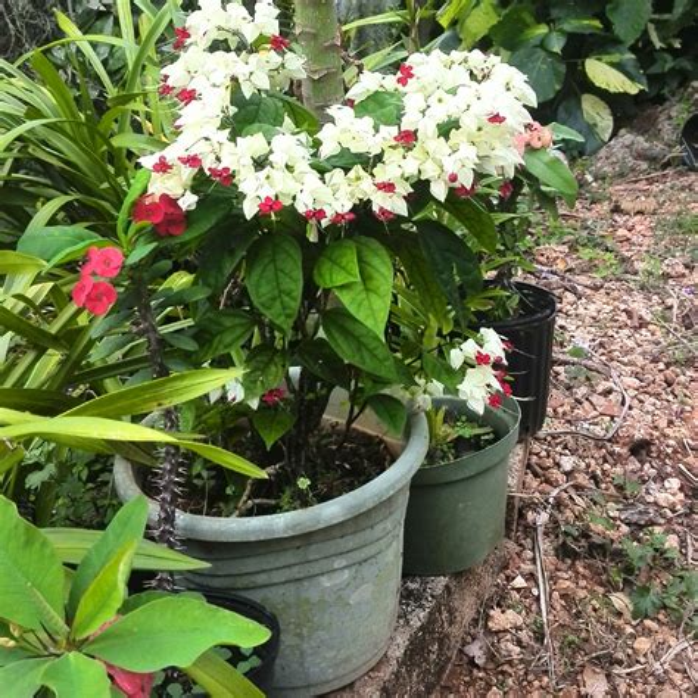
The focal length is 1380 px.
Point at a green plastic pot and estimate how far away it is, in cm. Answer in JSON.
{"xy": [461, 499], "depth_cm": 176.7}
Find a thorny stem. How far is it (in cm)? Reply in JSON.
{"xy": [168, 452], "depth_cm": 133.0}
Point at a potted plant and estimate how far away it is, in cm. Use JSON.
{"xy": [511, 256], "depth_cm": 193.6}
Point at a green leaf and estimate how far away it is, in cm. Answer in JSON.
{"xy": [173, 635], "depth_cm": 103.8}
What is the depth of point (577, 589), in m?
1.934
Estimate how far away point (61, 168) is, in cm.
204.3
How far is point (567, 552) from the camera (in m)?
2.005
